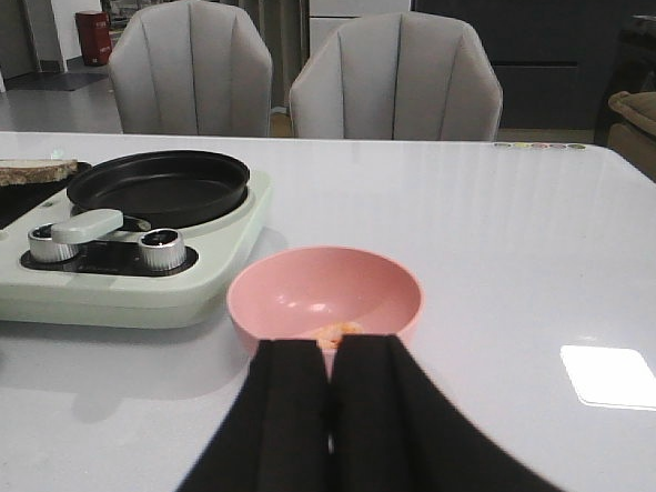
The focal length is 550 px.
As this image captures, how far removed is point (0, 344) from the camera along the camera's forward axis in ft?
1.353

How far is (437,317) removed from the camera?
448mm

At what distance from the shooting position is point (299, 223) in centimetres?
60.9

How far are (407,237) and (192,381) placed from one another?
0.940 feet

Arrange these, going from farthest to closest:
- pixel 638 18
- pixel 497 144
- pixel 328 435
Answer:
1. pixel 638 18
2. pixel 497 144
3. pixel 328 435

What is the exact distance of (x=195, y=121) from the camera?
1.777 metres

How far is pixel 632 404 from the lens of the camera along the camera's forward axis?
1.182ft

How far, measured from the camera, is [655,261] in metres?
0.531

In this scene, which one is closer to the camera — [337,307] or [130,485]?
[130,485]

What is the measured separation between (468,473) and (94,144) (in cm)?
91.7

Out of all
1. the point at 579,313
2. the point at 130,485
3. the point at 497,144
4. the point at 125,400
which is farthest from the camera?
the point at 497,144

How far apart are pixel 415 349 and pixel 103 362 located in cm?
22.7

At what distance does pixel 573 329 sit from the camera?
434 millimetres

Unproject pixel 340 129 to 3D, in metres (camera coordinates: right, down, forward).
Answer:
(0.029, -0.280, 1.307)

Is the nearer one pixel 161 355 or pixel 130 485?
pixel 130 485

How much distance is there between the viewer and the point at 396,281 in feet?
1.326

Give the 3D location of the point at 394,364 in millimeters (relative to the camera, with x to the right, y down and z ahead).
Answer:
(12, 22, 104)

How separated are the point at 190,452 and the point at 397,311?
0.164 m

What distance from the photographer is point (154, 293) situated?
37.4 centimetres

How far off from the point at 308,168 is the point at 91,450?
20.30 inches

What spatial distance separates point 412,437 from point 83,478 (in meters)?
0.290

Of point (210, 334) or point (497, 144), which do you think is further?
point (497, 144)

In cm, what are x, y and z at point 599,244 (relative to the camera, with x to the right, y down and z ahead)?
(27.4, -0.1, 56.3)
